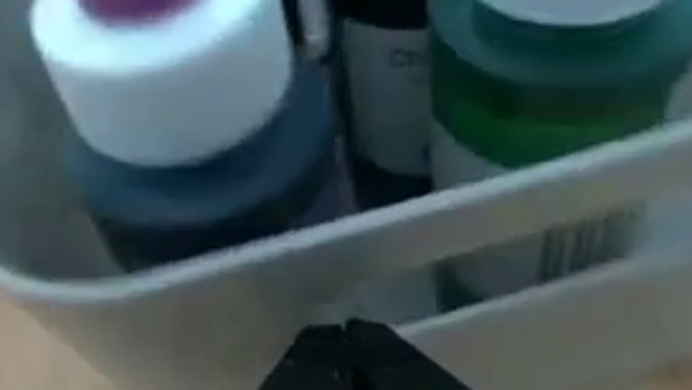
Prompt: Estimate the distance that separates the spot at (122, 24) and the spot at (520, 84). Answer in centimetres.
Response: About 5.3 centimetres.

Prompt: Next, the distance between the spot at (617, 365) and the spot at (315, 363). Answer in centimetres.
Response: About 8.3 centimetres.

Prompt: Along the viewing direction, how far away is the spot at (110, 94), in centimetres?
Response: About 10.0 centimetres.

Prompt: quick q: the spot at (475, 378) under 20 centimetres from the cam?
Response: Yes.

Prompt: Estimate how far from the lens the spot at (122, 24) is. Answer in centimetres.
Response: About 10.0 centimetres.

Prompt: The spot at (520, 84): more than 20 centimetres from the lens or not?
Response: No.

